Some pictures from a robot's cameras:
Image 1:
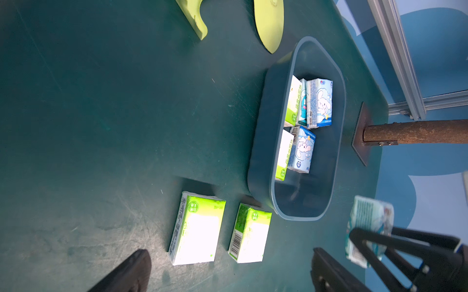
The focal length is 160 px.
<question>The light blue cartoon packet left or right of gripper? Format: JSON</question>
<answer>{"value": "right"}</answer>
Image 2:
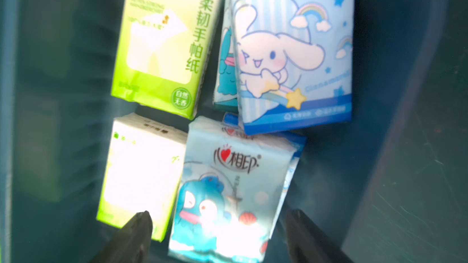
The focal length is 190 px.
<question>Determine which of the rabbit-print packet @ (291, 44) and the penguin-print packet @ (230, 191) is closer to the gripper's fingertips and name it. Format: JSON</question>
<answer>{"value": "penguin-print packet"}</answer>
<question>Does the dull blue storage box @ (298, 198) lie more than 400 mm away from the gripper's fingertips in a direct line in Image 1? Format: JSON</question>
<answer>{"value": false}</answer>
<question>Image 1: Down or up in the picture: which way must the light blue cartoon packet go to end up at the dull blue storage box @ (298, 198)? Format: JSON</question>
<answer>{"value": "down"}</answer>
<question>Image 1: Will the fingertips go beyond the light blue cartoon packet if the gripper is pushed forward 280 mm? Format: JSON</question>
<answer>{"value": true}</answer>
